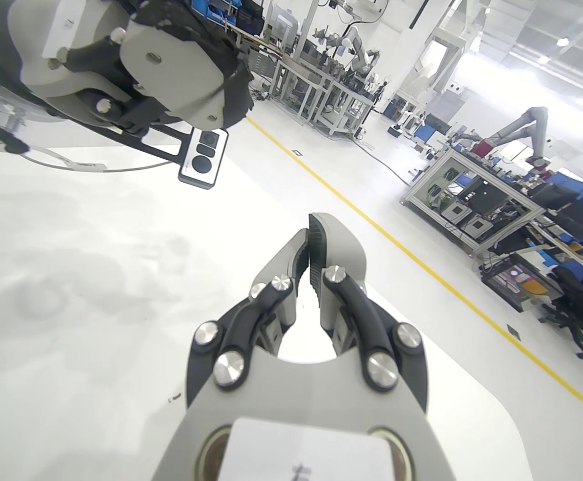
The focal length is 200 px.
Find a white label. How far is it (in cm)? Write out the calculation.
Location: (262, 450)
Endpoints: (226, 449), (390, 449)
Span in pixels = 390 - 226 = 164 px
Actual span ≈ 3.6 cm
Distance = focal length · actual span / span in pixels = 200 · 3.6 / 164 = 4.4 cm
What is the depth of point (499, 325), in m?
1.917
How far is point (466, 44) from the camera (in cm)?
473.5
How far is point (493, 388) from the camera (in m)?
1.353
